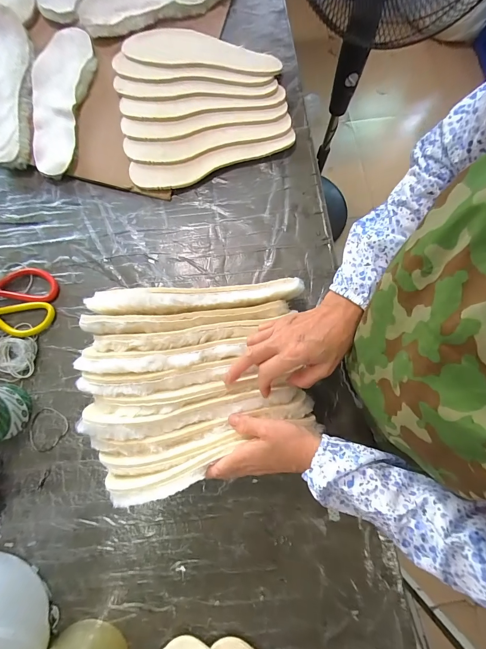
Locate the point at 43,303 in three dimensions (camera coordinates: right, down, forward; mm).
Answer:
(-309, -33, 462)

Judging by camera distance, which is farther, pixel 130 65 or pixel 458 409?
pixel 130 65

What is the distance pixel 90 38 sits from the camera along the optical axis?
0.508m

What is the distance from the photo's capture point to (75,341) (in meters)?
0.458

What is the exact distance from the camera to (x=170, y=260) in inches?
18.84

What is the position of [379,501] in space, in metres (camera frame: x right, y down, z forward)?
(0.128, 0.165, 0.283)

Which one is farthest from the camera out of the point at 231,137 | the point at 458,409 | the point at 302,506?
the point at 231,137

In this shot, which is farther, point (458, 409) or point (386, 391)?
point (386, 391)

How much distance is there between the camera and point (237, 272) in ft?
1.573

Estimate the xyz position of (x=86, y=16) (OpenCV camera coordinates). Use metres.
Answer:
(-0.273, -0.536, 0.516)

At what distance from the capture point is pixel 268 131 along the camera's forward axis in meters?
0.501

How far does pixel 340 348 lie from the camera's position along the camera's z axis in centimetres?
32.4

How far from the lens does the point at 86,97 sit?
0.503m

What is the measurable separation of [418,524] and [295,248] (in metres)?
0.372

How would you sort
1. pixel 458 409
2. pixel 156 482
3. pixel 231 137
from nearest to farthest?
pixel 458 409 < pixel 156 482 < pixel 231 137

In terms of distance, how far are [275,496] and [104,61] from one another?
0.750 meters

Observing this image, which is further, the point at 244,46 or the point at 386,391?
the point at 244,46

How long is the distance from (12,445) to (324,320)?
0.471 meters

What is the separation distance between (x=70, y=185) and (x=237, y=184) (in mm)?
278

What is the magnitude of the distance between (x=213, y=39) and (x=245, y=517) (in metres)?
0.774

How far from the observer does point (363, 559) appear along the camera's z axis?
0.408 m

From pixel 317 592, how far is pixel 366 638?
0.078 m

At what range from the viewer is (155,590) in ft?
1.297
